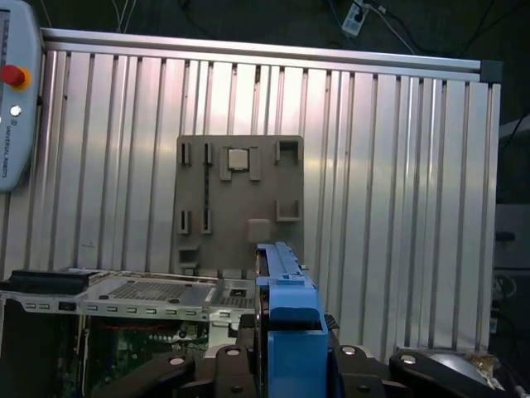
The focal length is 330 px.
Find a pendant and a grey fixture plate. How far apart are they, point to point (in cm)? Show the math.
Pendant: pixel (16, 91), depth ≈ 50.0 cm
Grey fixture plate: pixel (240, 199), depth ≈ 53.4 cm
Difference in the image plane ≈ 38.1 cm
Depth difference = 53.4 - 50.0 = 3.4 cm
Straight-line distance = √(difference in the image plane² + depth difference²) = √(38.1² + 3.4²) = 38.3 cm
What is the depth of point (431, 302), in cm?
54.4
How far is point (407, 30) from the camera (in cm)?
139.4
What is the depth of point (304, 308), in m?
0.120
